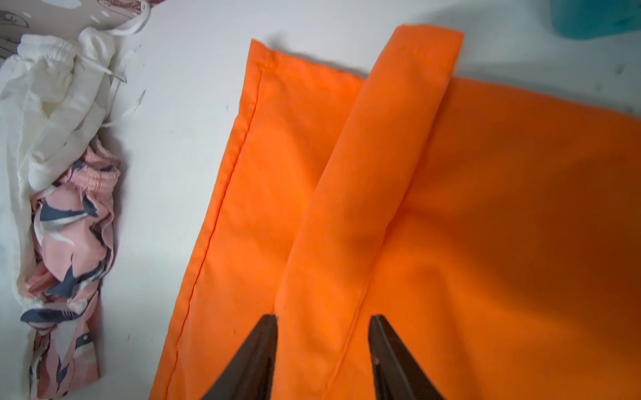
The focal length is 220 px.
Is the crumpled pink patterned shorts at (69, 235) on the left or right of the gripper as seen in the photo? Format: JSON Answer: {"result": "left"}
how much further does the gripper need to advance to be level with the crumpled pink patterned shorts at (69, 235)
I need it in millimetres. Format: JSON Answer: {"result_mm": 147}
